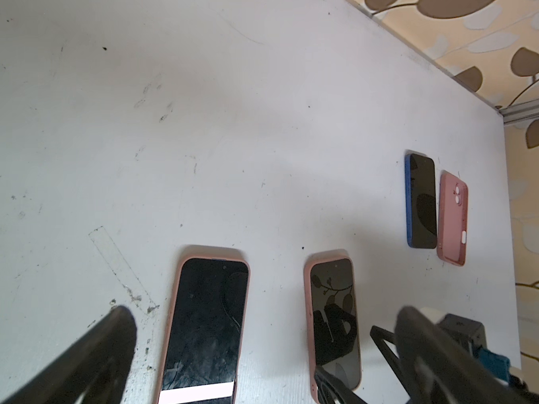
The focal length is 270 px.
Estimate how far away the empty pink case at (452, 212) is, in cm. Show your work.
True size: about 15.5 cm
Edges: (450, 263), (454, 175)
Size in pixels = sqrt((454 - 450)^2 + (263 - 175)^2) = 88 px
Depth = focal length * true size / size in pixels = 270 * 15.5 / 88 = 47.6 cm
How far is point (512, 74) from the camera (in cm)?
59.3
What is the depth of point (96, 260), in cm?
22.5
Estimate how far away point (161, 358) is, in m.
0.235
